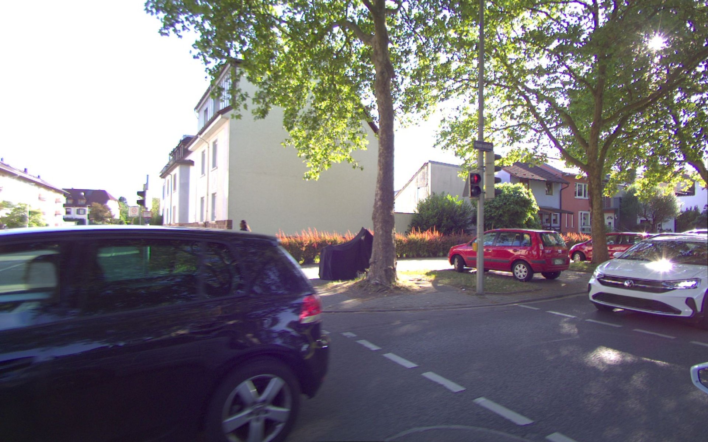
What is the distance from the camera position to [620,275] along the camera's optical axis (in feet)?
20.8

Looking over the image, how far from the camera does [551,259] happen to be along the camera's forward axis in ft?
34.7

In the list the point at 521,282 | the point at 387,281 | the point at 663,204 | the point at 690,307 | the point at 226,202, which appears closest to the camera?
the point at 690,307

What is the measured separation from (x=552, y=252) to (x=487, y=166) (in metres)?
3.85

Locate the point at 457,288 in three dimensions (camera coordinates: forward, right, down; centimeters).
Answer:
(882, 246, 150)

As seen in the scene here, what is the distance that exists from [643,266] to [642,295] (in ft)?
1.82

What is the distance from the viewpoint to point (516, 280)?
9483 millimetres

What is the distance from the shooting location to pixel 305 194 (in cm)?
2128

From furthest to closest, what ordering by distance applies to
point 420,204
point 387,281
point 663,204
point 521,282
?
point 663,204 → point 420,204 → point 521,282 → point 387,281

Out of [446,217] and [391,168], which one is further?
[446,217]

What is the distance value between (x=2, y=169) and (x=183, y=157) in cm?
4811

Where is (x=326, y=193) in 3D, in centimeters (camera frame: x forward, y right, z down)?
(2206, -186, -176)

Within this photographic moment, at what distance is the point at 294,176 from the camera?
20861mm

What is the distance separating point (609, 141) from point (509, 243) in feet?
30.4

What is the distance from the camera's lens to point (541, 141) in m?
17.2

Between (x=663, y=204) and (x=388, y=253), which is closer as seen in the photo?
(x=388, y=253)

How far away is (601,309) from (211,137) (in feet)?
68.6

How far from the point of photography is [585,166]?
1411 centimetres

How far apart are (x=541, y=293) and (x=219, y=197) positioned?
1662 cm

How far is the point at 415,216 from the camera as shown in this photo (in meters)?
25.2

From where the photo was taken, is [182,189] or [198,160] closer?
[198,160]

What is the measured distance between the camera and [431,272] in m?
11.0

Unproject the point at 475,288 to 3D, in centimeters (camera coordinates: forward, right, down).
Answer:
(850, 278, 145)
